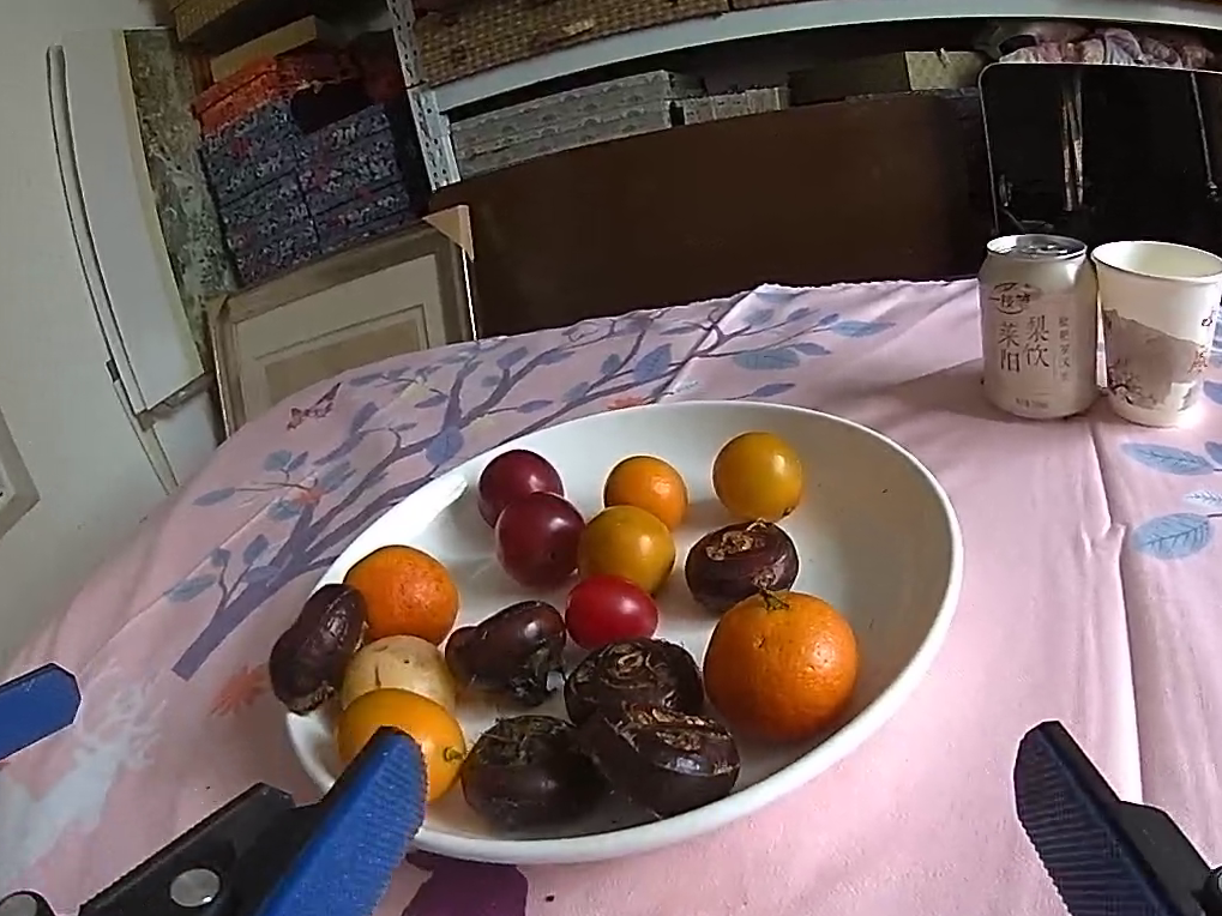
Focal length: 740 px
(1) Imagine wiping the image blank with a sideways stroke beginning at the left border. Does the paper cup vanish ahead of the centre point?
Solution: no
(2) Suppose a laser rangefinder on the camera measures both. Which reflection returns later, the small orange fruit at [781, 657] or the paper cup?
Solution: the paper cup
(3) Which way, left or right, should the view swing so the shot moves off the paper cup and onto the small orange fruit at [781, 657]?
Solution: left
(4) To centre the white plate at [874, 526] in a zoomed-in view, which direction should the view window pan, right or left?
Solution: right
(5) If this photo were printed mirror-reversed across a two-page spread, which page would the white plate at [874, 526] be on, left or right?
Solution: left
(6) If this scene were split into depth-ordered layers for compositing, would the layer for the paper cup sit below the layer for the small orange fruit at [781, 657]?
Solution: yes
